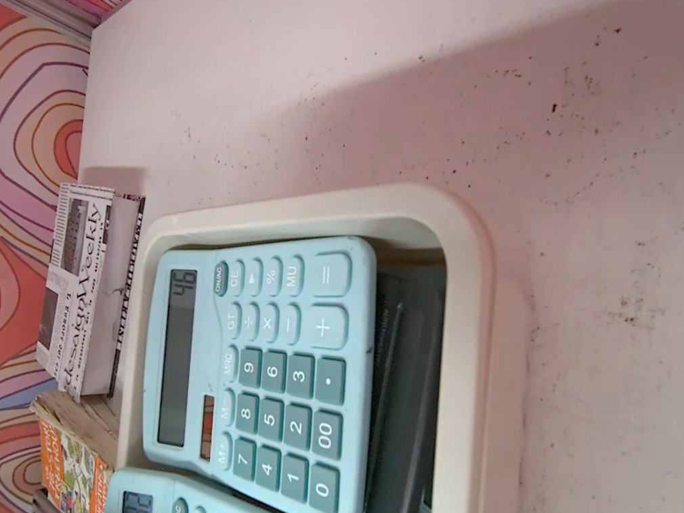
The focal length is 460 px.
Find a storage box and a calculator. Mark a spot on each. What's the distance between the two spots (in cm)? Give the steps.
Storage box: at (99, 216), depth: about 57.2 cm
Calculator: at (257, 374), depth: about 23.2 cm
Gap in the image plane: about 26.0 cm
Depth gap = 57.2 - 23.2 = 34.0 cm
Distance = sqrt(gap in the image plane^2 + depth gap^2) = sqrt(26.0^2 + 34.0^2) = 42.8 cm
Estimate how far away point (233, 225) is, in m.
0.23
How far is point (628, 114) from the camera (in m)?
0.24
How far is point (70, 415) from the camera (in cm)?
54.5
